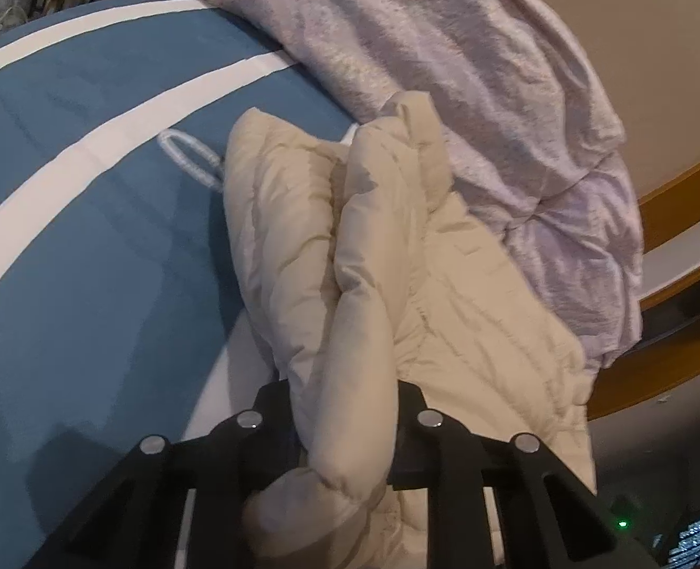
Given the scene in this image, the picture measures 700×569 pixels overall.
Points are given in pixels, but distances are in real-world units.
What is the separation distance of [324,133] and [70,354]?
27.5cm

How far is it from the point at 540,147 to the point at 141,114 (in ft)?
1.499

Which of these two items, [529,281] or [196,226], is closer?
[196,226]

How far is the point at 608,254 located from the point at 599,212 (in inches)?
3.59

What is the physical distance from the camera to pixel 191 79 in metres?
0.186

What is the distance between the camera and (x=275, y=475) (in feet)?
0.218

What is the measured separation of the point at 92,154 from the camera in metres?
0.116

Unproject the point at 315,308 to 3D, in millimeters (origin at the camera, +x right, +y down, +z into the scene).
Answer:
(-11, 7, 100)

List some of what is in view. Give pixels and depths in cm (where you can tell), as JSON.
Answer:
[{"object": "cream quilted puffer jacket", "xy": [474, 314]}, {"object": "crumpled lilac duvet", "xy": [421, 41], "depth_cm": 29.4}]

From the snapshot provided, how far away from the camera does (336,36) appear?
0.928 ft

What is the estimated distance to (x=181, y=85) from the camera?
17.7 cm

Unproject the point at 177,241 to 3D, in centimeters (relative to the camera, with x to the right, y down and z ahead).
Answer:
(-8.4, -2.1, 14.1)

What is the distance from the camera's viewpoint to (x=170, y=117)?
0.161m

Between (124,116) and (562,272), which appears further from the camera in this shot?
(562,272)

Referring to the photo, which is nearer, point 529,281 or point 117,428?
point 117,428

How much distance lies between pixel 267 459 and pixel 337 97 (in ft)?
1.206

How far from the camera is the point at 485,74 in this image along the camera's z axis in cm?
31.4

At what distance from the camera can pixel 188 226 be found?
148 mm
